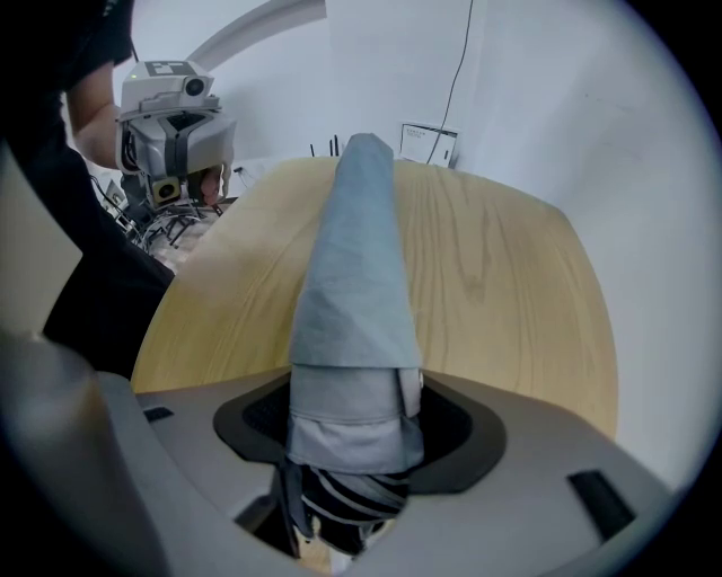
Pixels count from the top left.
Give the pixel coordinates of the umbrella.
(354, 260)
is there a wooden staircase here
No.
